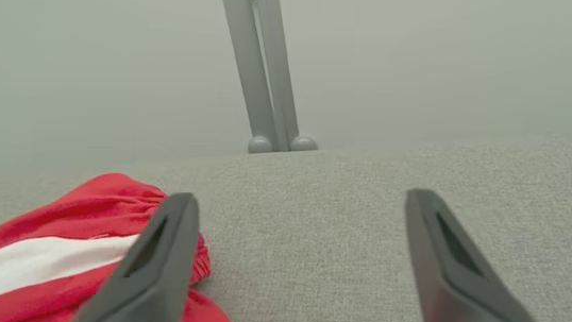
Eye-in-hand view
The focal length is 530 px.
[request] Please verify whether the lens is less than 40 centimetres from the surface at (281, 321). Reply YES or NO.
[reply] YES.
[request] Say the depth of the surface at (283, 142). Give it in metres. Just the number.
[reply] 0.818
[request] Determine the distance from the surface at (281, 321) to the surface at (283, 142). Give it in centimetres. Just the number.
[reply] 53.7
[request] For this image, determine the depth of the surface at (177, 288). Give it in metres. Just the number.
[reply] 0.089
